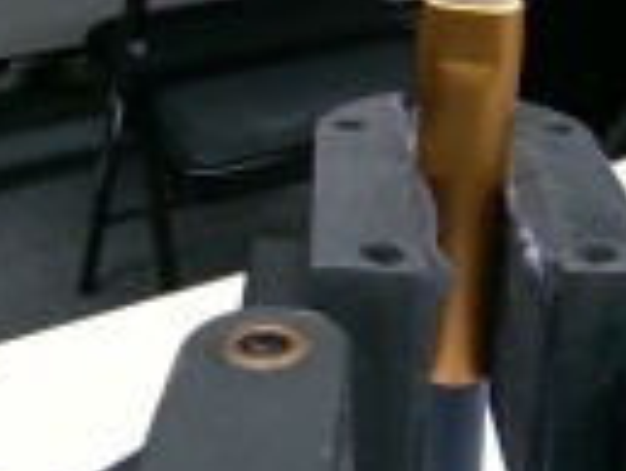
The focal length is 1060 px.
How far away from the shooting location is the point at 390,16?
1.347 meters

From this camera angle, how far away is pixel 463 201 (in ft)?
0.329

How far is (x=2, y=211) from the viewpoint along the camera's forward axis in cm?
177.0

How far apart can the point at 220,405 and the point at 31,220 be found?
1733 mm

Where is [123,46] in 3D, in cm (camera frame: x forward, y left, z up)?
(107.5, 19.1, 19.3)

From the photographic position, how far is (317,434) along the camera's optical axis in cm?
6.6

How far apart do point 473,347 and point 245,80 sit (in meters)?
1.124

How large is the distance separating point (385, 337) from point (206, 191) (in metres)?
1.029

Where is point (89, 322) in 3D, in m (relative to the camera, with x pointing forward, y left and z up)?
(0.499, 0.103, -0.040)

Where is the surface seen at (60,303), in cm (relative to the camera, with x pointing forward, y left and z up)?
(155.5, 36.2, -9.6)

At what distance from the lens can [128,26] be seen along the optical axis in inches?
41.32

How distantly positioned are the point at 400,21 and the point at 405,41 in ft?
0.169

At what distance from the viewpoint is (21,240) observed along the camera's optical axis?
169.6 cm

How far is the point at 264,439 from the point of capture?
0.066 meters

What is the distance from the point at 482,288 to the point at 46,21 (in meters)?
1.682

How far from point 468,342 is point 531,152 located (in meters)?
0.020

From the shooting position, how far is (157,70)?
1192 millimetres

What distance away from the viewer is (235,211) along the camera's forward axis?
65.92 inches
